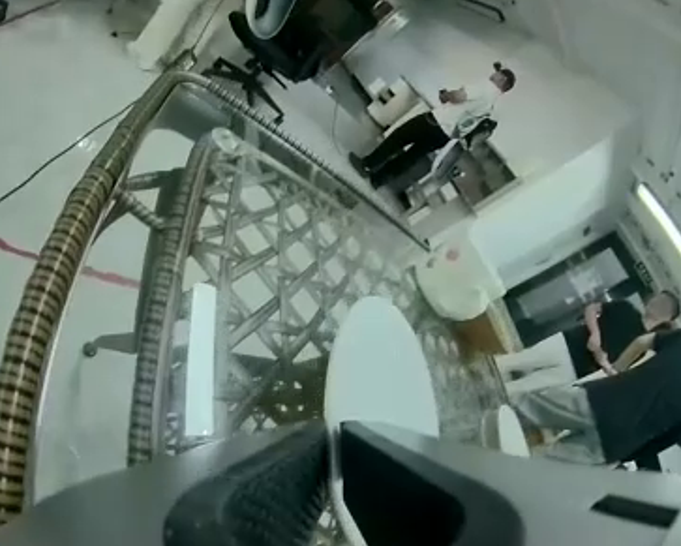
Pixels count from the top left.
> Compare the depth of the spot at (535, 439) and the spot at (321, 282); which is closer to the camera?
The spot at (321, 282)
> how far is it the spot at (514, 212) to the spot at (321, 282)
3.43 m
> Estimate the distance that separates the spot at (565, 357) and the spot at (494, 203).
1.81 m
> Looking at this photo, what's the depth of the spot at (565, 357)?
1.59 m
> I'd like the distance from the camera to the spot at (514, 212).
2.92 m
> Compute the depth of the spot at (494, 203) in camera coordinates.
2.82 m
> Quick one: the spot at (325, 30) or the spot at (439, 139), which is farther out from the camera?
The spot at (439, 139)
